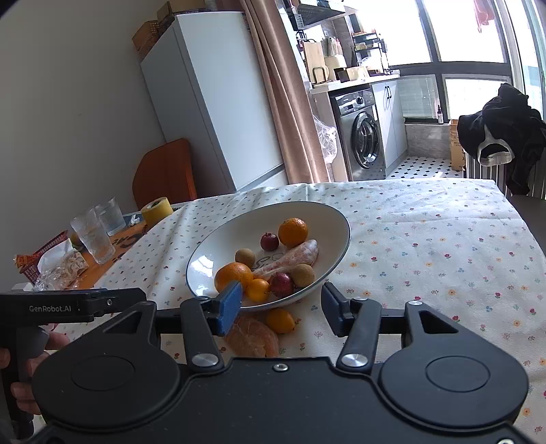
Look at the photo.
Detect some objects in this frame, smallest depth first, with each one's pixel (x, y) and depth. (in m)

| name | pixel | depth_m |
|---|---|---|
| orange fruit | [280, 320] | 0.225 |
| orange fruit | [257, 290] | 0.259 |
| orange fruit | [233, 271] | 0.268 |
| pink packaged meat | [307, 252] | 0.289 |
| white bowl | [326, 225] | 0.324 |
| orange fruit | [292, 232] | 0.325 |
| clear drinking glass | [87, 225] | 0.461 |
| yellow tape roll | [153, 212] | 0.574 |
| clear drinking glass | [109, 214] | 0.640 |
| orange chair | [166, 170] | 1.170 |
| washing machine | [355, 113] | 1.642 |

